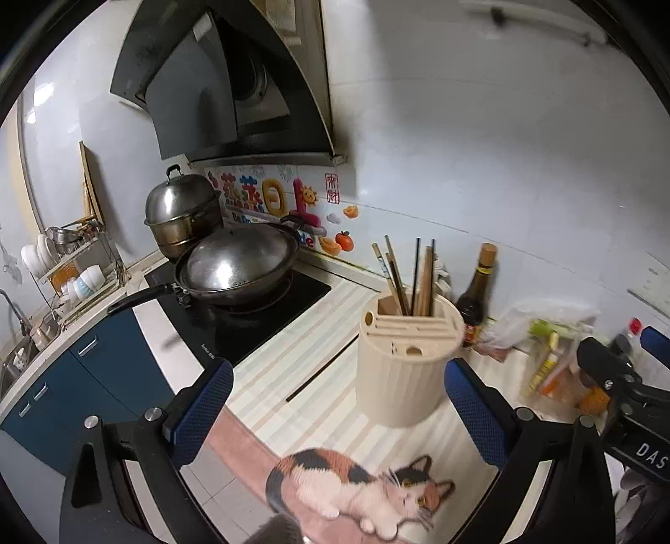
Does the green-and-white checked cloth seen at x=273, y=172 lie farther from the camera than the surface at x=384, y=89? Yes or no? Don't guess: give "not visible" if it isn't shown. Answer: not visible
What distance separates the cream ribbed utensil holder seen at x=400, y=373 from the camera? Reply in plain English. Don't guess: give "not visible" if it isn't shown. Answer: Approximately 0.297 m.
What distance is the surface at x=393, y=231 from the camera at? Reply in plain English. Answer: Around 0.591 m.
Check whether the distance from the camera to the steel steamer pot seen at x=184, y=214 exceeds 0.34 m. Yes or no? Don't guess: give "not visible" if it isn't shown. Answer: Yes.
I'd like the distance from the camera to the lidded wok seen at x=239, y=268. Reply in plain English. Don't guess: give "not visible" if it isn't shown. Answer: It's 0.567 m away.
